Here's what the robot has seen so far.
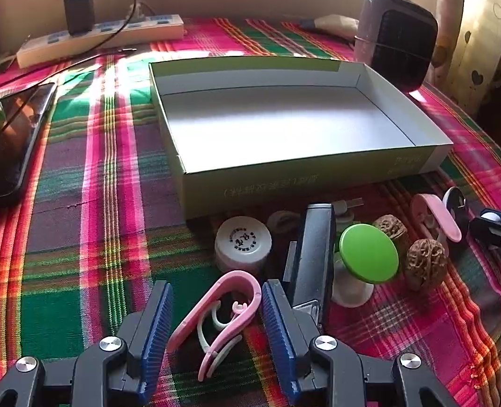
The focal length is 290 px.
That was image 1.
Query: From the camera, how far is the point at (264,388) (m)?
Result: 0.110 m
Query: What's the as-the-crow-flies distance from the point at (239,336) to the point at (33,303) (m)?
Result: 0.108 m
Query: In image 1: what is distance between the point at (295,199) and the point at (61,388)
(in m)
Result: 0.160 m
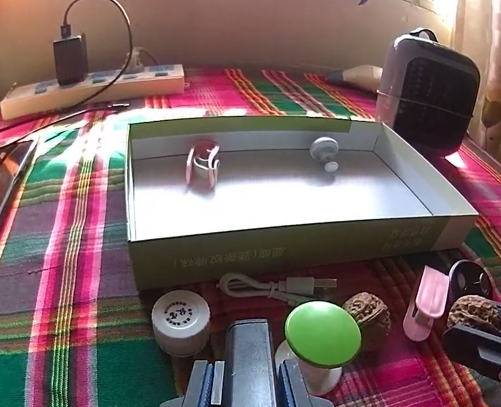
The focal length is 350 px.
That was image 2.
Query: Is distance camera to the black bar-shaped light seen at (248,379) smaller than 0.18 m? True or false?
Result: True
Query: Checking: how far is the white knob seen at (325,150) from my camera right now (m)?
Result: 0.300 m
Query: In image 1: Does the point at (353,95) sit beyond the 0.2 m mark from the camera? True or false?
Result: True
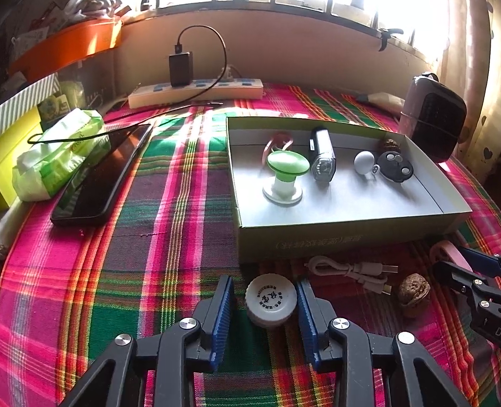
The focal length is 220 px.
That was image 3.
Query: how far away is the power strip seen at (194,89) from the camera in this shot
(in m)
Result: 0.350 m
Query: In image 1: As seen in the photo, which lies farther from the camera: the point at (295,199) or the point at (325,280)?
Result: The point at (295,199)
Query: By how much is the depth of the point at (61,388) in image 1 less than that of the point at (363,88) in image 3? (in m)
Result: 0.452 m
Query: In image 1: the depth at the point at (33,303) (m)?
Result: 0.112 m
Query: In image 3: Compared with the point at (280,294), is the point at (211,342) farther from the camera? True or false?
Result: False
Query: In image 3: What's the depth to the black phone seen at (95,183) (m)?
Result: 0.183 m
